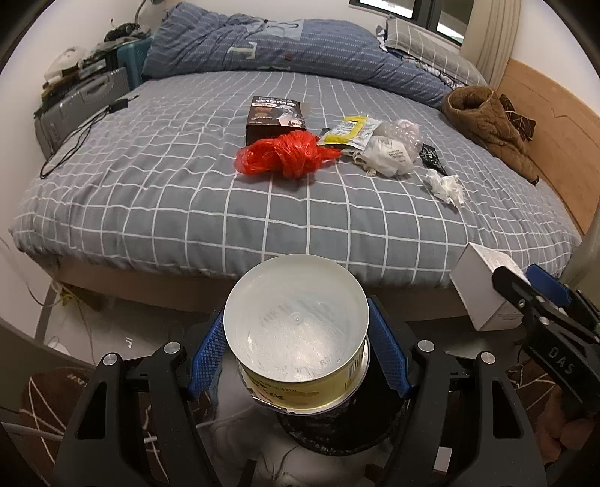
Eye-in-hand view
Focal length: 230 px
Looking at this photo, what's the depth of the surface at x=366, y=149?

The camera is 32.8 cm from the surface at x=366, y=149.

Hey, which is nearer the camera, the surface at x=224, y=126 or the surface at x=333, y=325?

The surface at x=333, y=325 is closest.

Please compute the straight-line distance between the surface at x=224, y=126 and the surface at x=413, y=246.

I get 38.4 cm.

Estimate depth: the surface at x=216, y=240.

Around 25.3 cm.

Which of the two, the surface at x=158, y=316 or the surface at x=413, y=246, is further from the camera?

the surface at x=158, y=316

